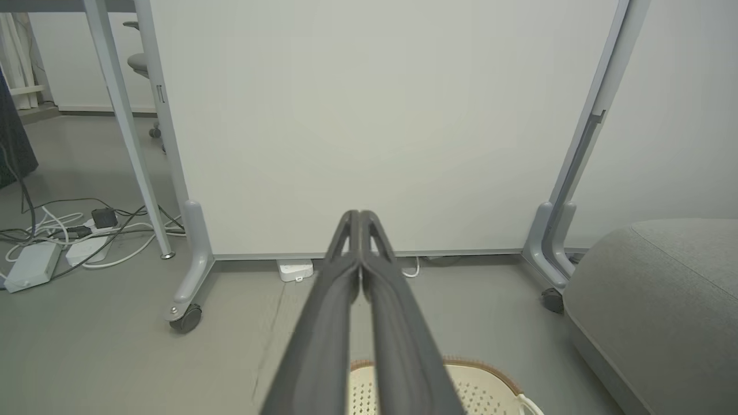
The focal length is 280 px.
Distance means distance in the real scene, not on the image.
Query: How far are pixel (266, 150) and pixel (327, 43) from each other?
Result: Straight line: 26.9 centimeters.
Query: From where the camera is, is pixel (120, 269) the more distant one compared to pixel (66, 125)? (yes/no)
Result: no
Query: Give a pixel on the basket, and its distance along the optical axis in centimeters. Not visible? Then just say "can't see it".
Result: (490, 378), 43.6 centimeters
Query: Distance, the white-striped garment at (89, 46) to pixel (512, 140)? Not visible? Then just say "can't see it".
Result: can't see it
